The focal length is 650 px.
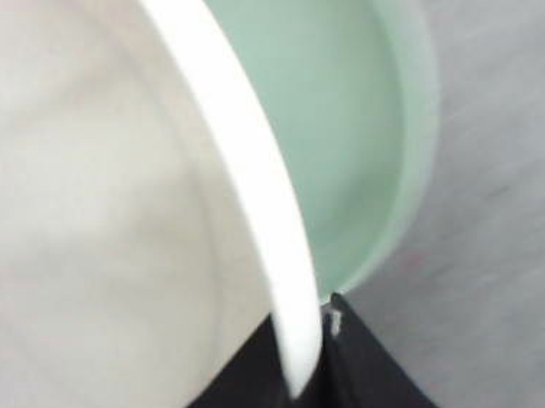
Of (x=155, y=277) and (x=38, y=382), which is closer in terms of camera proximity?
(x=155, y=277)

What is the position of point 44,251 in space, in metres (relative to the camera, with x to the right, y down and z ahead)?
(-0.060, 0.012, 0.178)

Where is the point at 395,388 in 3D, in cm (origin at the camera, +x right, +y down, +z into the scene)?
(1.7, 2.5, 9.1)

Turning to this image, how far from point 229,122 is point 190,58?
1.1cm

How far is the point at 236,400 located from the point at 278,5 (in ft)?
0.82

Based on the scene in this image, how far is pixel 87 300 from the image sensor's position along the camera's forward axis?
0.564 feet

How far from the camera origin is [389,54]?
27.5 cm

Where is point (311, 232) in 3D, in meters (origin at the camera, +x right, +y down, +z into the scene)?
(0.020, 0.014, 0.330)

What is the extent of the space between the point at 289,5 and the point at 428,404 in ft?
0.82

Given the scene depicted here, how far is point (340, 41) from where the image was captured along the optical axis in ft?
0.96

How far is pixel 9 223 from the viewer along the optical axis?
0.607 ft

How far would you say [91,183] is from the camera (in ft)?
0.51

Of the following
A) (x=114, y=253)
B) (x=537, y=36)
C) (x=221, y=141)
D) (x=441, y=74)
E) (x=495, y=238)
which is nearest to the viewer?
(x=221, y=141)

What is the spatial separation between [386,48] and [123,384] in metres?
0.17

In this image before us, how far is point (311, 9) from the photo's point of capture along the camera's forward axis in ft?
0.98

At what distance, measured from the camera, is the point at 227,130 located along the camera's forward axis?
9.5 cm

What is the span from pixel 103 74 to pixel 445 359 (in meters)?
0.32

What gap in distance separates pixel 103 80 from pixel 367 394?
88 millimetres

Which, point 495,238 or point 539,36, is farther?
point 539,36

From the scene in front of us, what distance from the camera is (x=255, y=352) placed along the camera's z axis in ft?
0.34

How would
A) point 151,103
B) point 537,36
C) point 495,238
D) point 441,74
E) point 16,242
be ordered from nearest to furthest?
point 151,103
point 16,242
point 495,238
point 441,74
point 537,36

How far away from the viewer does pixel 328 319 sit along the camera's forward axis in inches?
4.47

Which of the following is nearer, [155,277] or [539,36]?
[155,277]
